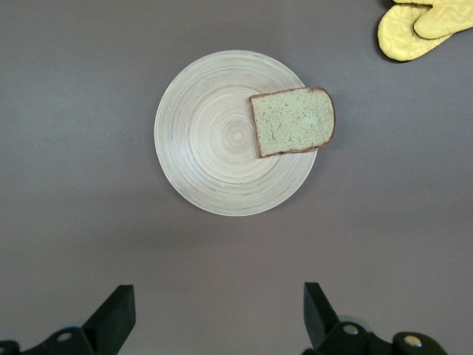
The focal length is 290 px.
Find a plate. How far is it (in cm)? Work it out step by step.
Position in the image: (211, 163)
Opposite edges: (217, 53), (248, 214)
Size in pixels = √((248 - 217)² + (214 - 53)²) = 164 px
Real size ≈ 30.7 cm
Depth = focal length × real size / size in pixels = 290 × 30.7 / 164 = 54.3 cm
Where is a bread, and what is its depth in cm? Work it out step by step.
Position in the image: (293, 118)
Opposite edges: (255, 127), (334, 114)
Size in pixels = √((334 - 255)² + (127 - 114)²) = 80 px
Real size ≈ 13.9 cm
Depth = focal length × real size / size in pixels = 290 × 13.9 / 80 = 50.4 cm
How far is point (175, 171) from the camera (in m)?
0.553
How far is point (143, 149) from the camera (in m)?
0.573
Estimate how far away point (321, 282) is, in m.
0.596
